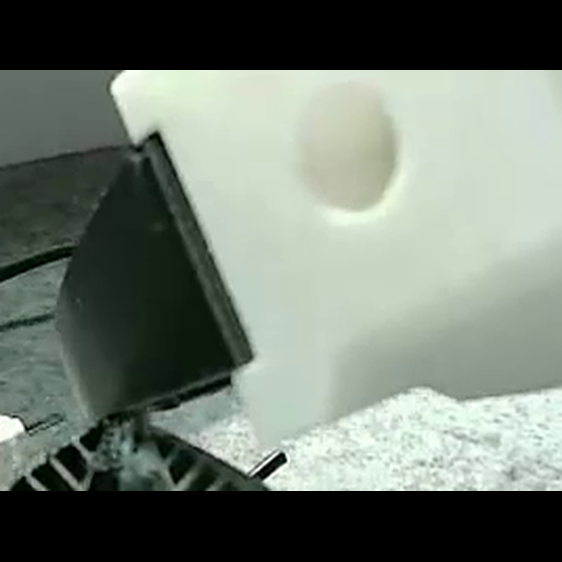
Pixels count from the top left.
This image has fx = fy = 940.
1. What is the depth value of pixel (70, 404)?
27.6 centimetres
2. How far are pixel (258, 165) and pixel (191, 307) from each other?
1.8 centimetres
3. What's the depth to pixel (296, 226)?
8.4 centimetres
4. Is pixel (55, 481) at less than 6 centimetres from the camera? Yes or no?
no
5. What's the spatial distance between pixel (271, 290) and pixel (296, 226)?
0.7 centimetres
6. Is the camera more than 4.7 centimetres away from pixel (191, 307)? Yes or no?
yes
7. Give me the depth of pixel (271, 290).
8.8 centimetres
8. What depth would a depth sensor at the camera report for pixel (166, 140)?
9.3 centimetres
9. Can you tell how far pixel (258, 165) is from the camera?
8.5 centimetres
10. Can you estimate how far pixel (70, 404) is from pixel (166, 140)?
19.7 centimetres
